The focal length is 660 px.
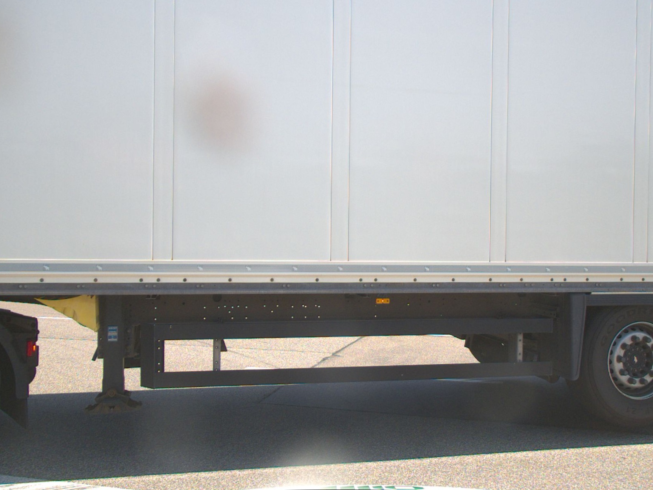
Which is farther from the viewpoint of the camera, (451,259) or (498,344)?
(498,344)

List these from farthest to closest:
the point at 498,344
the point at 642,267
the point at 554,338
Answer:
the point at 498,344 → the point at 554,338 → the point at 642,267

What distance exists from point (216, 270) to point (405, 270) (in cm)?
134

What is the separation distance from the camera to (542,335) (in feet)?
18.3

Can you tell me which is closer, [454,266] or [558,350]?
[454,266]

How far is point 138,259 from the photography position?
4.72 meters

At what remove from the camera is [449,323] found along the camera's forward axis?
744cm

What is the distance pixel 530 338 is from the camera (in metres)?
5.98

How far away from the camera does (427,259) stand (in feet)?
16.8

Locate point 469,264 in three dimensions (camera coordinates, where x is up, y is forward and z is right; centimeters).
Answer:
(-15, 501, 109)

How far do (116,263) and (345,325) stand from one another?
3235 mm

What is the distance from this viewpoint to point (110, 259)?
4.64 m

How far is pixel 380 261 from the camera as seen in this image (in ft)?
16.5

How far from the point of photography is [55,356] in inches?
180

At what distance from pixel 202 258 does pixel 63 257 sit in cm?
95

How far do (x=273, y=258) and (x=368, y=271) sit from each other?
72 cm

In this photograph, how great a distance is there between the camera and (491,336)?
6.89 metres

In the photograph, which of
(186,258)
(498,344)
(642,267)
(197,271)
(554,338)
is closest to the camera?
(197,271)

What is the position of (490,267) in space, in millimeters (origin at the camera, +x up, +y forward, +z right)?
(-159, 4867, 1215)

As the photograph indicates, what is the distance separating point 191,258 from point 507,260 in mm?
2478

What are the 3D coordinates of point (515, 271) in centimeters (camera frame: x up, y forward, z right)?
(-19, 489, 141)

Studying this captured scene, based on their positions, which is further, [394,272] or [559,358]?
[559,358]

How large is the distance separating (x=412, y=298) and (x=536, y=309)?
1.20 metres
